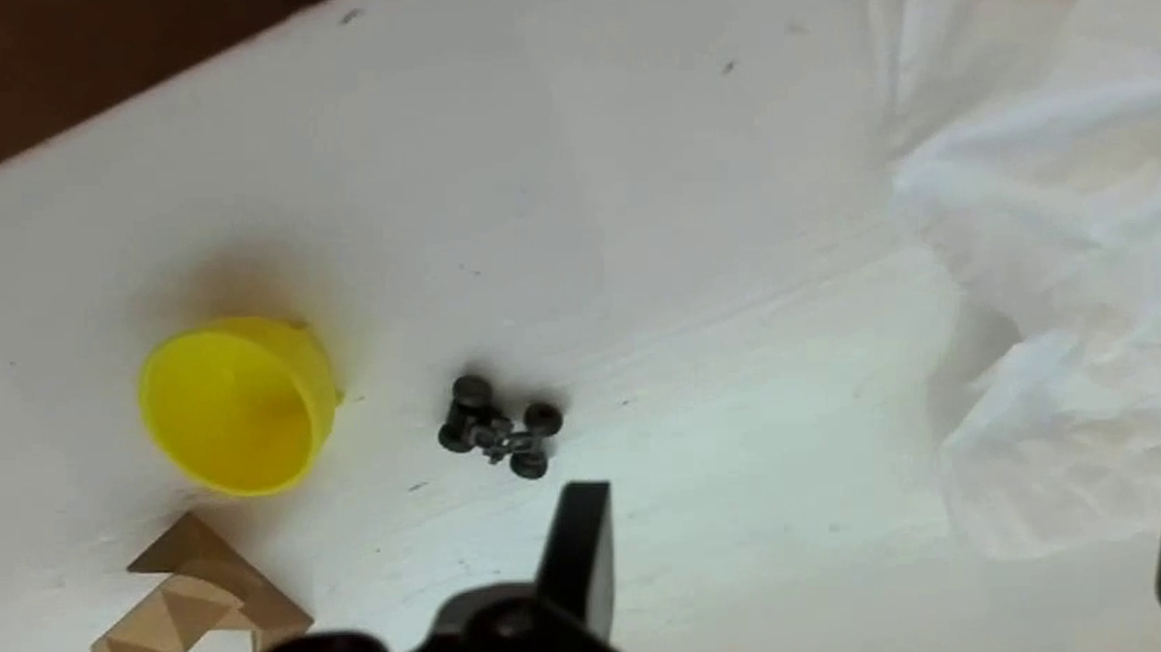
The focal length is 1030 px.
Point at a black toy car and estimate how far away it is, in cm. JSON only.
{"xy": [499, 429], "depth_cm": 34.7}
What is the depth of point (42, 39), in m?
1.238
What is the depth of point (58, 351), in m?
0.371
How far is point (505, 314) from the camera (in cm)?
34.5
